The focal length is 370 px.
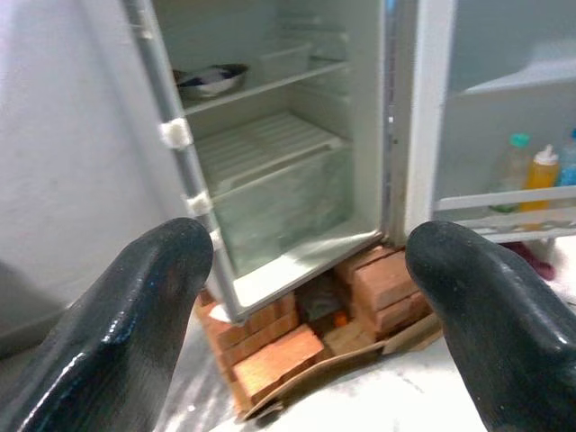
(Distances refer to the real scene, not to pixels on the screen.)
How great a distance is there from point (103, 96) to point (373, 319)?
847 mm

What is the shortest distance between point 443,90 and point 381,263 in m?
0.448

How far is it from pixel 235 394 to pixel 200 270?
87.9 cm

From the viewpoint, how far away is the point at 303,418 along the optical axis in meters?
0.824

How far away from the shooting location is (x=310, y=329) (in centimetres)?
93.4

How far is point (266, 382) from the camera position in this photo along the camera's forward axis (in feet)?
2.733

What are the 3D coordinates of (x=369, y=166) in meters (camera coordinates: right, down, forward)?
(0.185, -0.119, 0.862)

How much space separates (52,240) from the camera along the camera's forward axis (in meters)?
0.946

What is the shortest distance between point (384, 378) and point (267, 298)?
1.168ft

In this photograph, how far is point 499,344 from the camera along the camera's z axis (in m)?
0.067

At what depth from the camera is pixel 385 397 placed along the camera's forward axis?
0.845 m

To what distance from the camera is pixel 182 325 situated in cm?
8.4

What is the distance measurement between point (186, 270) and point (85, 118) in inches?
37.16

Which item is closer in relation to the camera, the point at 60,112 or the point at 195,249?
the point at 195,249

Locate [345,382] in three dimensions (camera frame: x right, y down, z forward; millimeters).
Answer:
(132, 401, 884)

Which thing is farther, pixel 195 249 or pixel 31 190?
pixel 31 190

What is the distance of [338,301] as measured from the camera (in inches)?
41.85

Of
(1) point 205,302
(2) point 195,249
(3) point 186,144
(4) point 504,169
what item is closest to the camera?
(2) point 195,249

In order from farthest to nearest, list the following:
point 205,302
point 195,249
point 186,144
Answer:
point 205,302, point 186,144, point 195,249

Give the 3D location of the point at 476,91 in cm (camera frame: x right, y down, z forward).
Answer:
(32.9, -22.3, 64.0)

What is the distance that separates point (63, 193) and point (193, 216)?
510 mm

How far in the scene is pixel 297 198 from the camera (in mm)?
856

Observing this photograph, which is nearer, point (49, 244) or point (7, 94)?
point (7, 94)
